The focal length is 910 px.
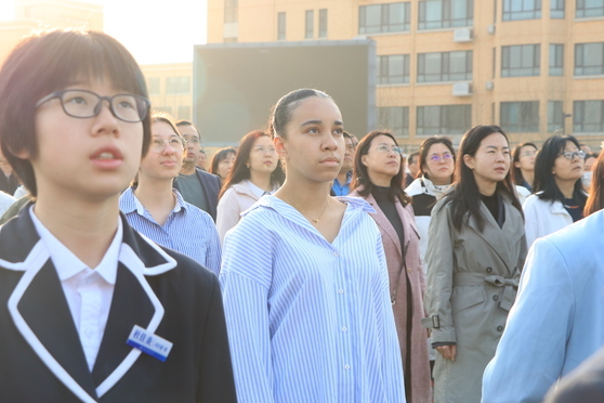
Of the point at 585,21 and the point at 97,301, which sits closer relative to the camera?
the point at 97,301

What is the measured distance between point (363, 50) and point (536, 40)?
34.1 m

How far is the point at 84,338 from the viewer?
7.04 feet

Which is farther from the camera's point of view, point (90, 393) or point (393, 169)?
point (393, 169)

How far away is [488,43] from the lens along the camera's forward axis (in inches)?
2046

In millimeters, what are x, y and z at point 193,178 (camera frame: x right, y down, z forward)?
(-992, -212, 8258)

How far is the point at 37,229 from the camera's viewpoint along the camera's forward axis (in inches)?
88.1

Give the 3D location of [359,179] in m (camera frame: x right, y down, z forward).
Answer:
(0.50, -0.19, 7.76)

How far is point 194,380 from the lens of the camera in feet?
7.50

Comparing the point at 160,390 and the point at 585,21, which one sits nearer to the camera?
the point at 160,390

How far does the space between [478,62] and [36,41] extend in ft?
170

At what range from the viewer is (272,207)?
405 cm

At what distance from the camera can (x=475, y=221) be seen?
6.68 m

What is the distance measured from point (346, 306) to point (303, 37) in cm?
5425

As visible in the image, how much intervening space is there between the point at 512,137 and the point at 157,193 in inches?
1857

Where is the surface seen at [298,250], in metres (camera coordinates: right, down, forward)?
(-0.02, 0.21, 3.89)

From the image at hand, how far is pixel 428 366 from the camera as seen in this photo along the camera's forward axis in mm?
7094

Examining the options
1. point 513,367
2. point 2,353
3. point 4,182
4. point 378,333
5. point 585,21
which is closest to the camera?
point 2,353

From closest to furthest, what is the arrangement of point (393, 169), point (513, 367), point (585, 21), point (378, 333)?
point (513, 367), point (378, 333), point (393, 169), point (585, 21)

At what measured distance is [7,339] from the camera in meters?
2.05

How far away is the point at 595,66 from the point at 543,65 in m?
2.89

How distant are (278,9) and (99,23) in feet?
179

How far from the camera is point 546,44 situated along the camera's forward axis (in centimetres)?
4974
